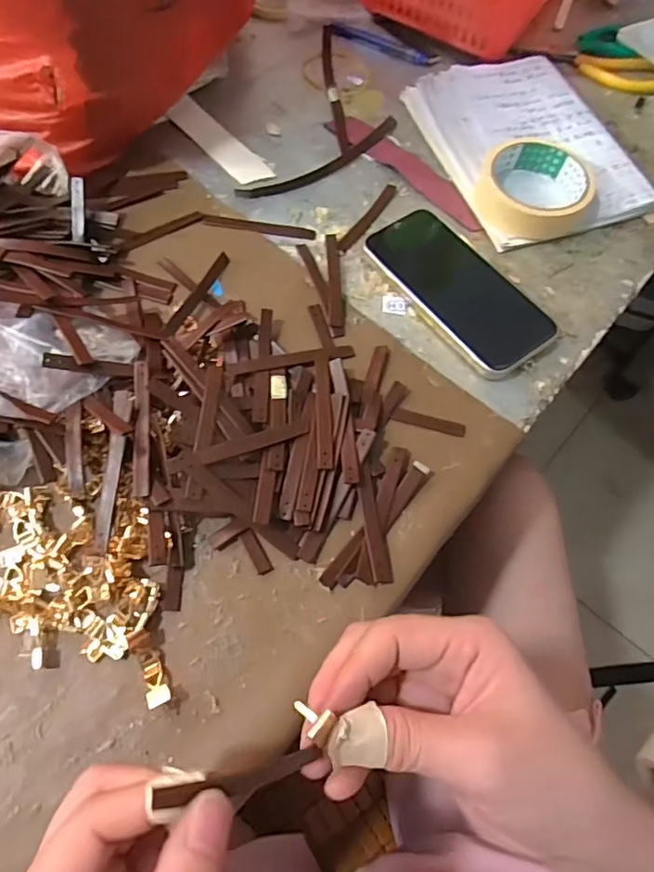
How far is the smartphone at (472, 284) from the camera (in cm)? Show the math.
Opposite edges: (388, 224), (531, 359)
Physical size across the view ≈ 15.5 cm
Size in the image = √((531 - 388)² + (359 - 224)²) = 197 px
Focal length ≈ 550 px
Distance = focal length · physical size / size in the image = 550 · 15.5 / 197 = 43.3 cm
